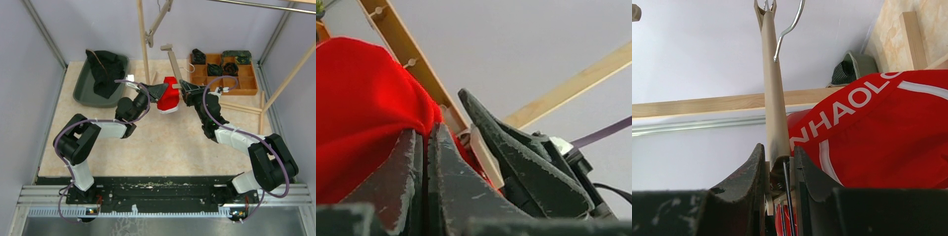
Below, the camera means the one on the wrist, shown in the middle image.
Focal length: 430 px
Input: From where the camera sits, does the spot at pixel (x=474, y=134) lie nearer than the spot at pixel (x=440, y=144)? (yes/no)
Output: No
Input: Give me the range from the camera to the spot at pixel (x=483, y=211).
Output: Approximately 7.9 centimetres
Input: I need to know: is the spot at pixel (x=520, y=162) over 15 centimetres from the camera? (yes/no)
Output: Yes
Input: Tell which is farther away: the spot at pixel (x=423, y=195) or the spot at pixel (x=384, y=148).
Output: The spot at pixel (x=384, y=148)
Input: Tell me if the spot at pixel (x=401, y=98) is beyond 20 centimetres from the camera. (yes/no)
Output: No
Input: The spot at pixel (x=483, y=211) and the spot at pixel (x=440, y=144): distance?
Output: Approximately 4.5 centimetres
